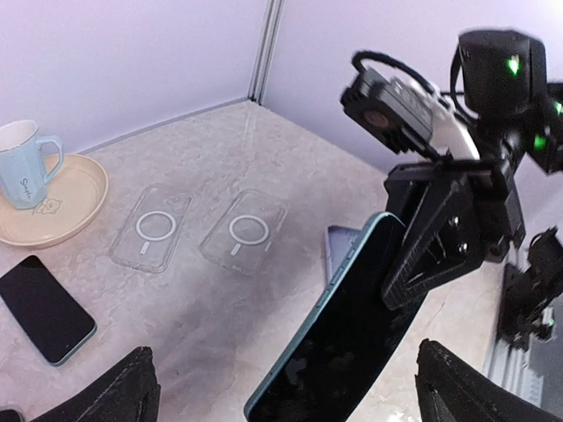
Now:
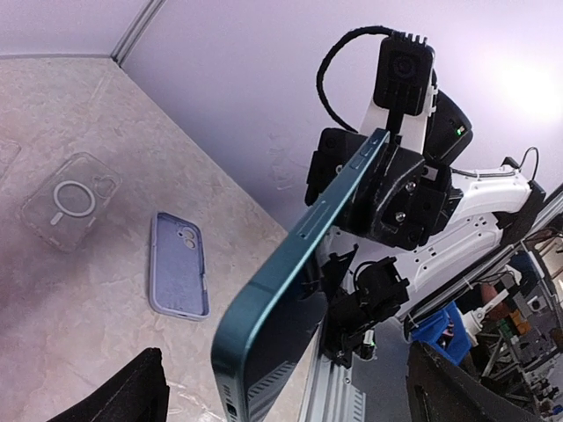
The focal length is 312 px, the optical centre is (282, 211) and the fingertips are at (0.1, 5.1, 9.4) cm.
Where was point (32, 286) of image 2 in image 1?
[220, 307]
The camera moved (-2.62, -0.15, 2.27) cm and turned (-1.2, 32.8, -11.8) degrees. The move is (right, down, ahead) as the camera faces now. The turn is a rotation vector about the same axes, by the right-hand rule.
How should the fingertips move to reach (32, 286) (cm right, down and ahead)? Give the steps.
Same point in image 1: (220, 307)
Lens distortion: too large to triangulate
Depth ~ 21.4 cm
Right of the camera ~ -22.9 cm
Down from the camera ~ 6.8 cm
From the fingertips = (right, down, depth) - fingertips = (-22.9, 6.8, 21.4) - (0.1, 5.1, 9.4) = (-23.0, 1.7, 12.0) cm
Would closing now pinch that exact spot? no
